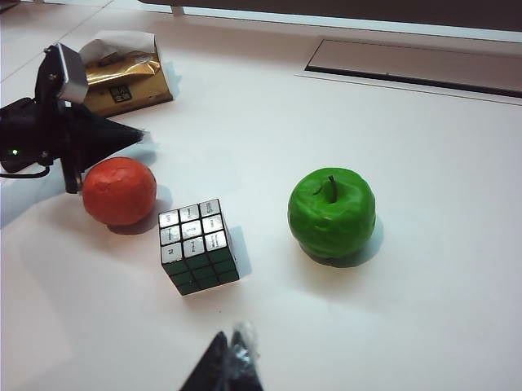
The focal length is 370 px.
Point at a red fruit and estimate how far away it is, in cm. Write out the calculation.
Pixel: (118, 191)
Edge pixels: (119, 157), (119, 225)
Apparent size = 225 − 157 = 68 px
Actual size ≈ 6.9 cm
Distance = focal length × actual size / apparent size = 370 × 6.9 / 68 = 37.5 cm
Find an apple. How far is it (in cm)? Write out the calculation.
Pixel: (332, 201)
Edge pixels: (307, 175), (357, 250)
Apparent size = √((357 − 307)² + (250 − 175)²) = 90 px
Actual size ≈ 7.9 cm
Distance = focal length × actual size / apparent size = 370 × 7.9 / 90 = 32.5 cm
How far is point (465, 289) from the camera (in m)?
0.32
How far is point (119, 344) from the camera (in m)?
0.33
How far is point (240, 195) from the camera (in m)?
0.42
